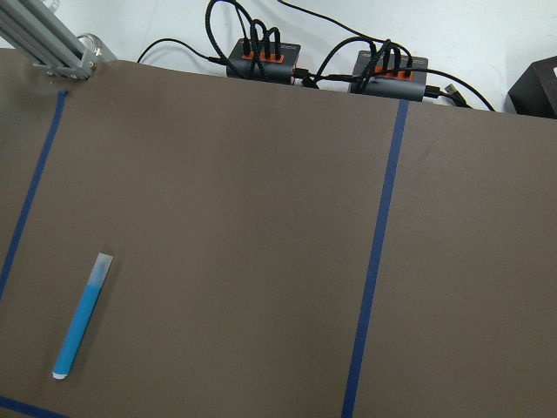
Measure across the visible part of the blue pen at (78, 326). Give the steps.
True size ≈ 13.2 cm
Endpoints: (58, 378), (106, 255)
Size in pixels = sqrt((106 - 58)^2 + (378 - 255)^2) = 132 px
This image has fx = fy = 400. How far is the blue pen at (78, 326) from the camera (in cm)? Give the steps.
Distance from the camera = focal length * true size / size in pixels = 400 * 13.2 / 132 = 40.0 cm
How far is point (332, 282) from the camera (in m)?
0.41
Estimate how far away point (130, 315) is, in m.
0.42
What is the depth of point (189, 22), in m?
0.62
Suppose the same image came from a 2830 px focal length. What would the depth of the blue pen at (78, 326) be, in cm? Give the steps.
Distance from the camera = focal length * true size / size in pixels = 2830 * 13.2 / 132 = 283.0 cm
